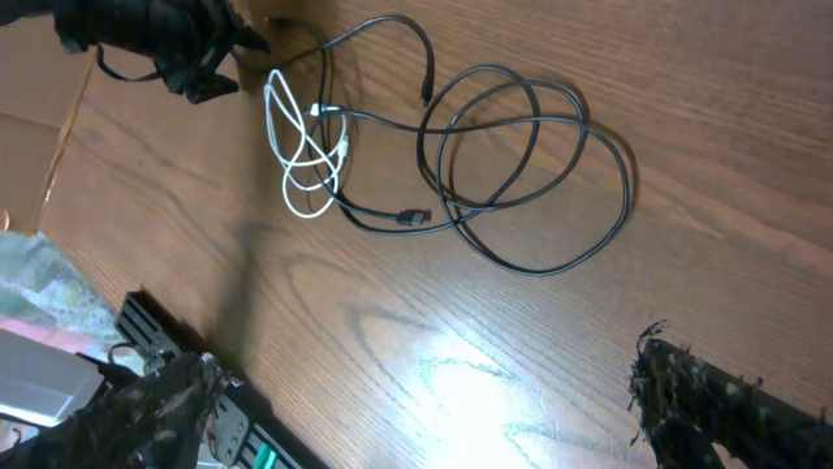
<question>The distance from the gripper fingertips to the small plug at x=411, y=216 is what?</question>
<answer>About 13.4 inches.</answer>
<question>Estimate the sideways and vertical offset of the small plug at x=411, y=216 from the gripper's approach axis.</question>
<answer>Left: 0.1 inches / down: 3.7 inches.</answer>
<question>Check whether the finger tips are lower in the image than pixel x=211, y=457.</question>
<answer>No.</answer>
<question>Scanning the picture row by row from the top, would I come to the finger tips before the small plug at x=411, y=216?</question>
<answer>No.</answer>
